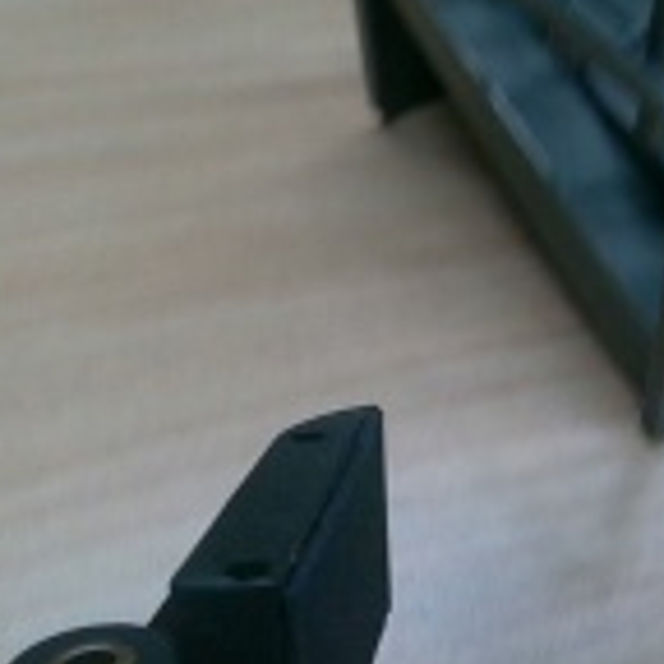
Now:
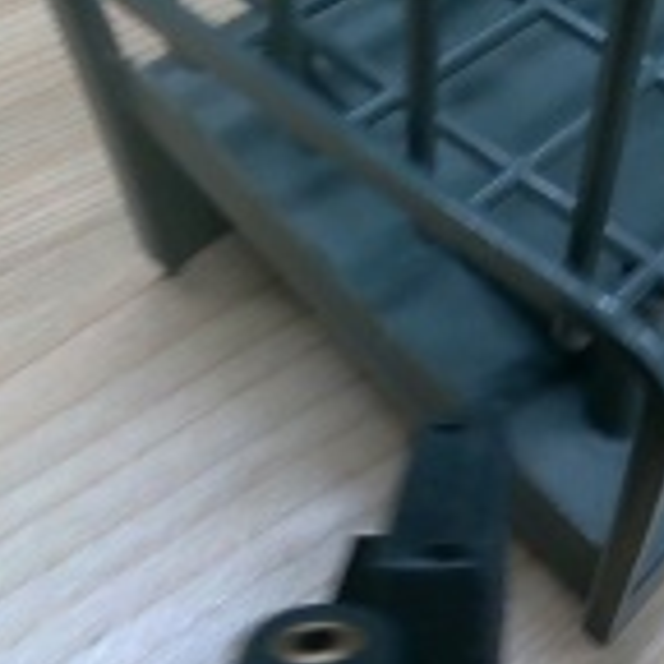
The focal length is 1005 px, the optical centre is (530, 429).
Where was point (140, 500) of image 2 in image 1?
out of view
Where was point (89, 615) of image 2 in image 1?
out of view
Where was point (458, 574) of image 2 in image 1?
on the gripper
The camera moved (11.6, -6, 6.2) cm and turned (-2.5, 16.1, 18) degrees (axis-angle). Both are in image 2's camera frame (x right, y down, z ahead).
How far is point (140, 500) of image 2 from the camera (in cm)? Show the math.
Same point in image 1: out of view, so can't triangulate
Depth by eye ≈ 14.1 cm
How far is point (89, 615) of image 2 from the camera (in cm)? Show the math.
Same point in image 1: out of view, so can't triangulate
Depth by eye ≈ 13.2 cm
